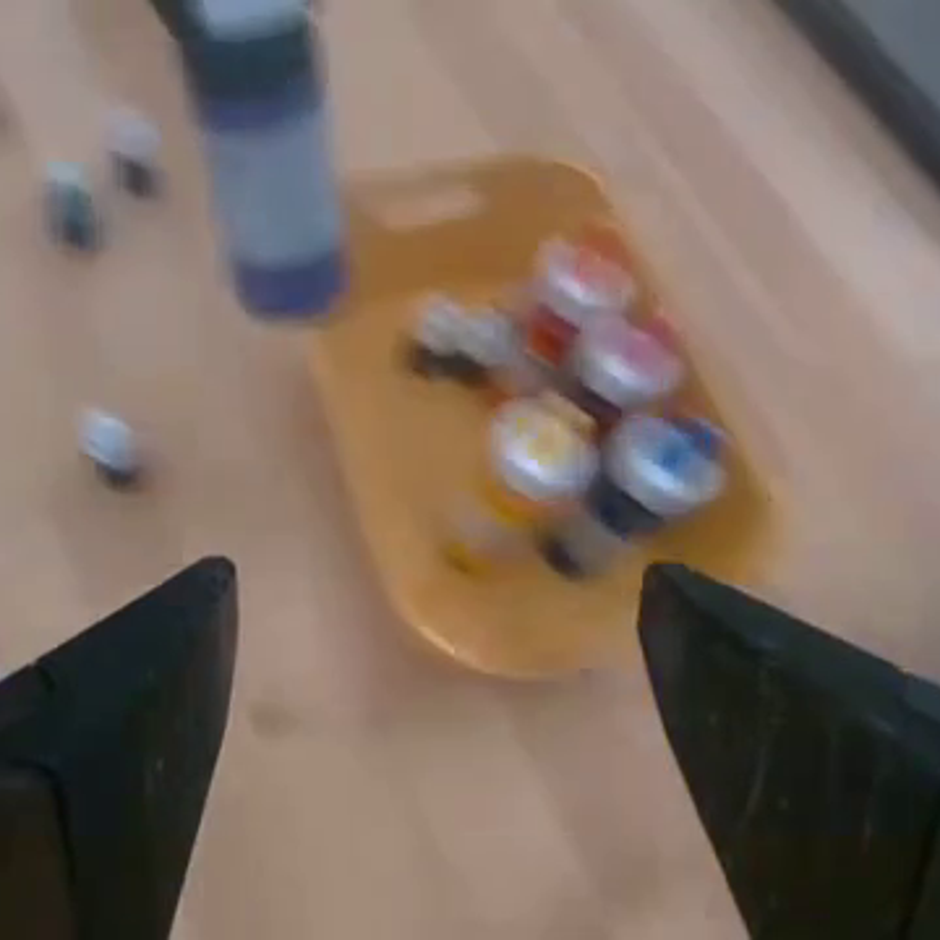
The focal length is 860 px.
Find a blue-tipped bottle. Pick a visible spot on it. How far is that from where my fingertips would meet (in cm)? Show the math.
Where the fingertips would meet: at (454, 618), depth ≈ 10.9 cm
Blue-tipped bottle: at (246, 92), depth ≈ 20.1 cm
Ahead = object depth - fingertip depth = 20.1 - 10.9 = 9.2 cm
Right of the fingertips ≈ -4.0 cm
Down from the fingertips ≈ -10.9 cm
Distance = sqrt(ahead^2 + right^2 + down^2) = sqrt(9.2^2 + (-4.0)^2 + (-10.9)^2) = 14.8 cm
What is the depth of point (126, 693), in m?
0.07
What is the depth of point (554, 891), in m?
0.32
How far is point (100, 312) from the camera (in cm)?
40.0
